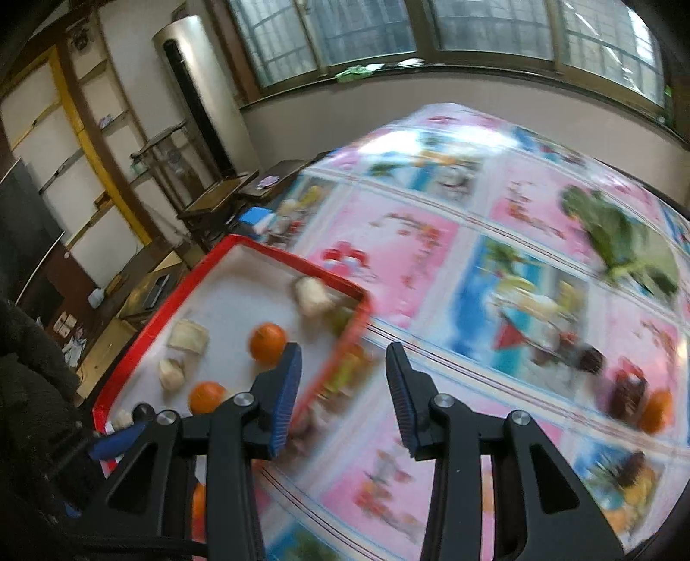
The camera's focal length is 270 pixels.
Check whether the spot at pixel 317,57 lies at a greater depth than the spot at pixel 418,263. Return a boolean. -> True
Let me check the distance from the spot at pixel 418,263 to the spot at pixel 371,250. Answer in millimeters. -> 48 mm.
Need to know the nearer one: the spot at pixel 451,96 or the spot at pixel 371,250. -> The spot at pixel 371,250.
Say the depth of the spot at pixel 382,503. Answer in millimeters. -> 123 mm.
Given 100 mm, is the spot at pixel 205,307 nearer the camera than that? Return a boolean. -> False
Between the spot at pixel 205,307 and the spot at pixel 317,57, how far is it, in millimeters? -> 1546 mm.
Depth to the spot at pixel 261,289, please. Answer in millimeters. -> 266 mm.
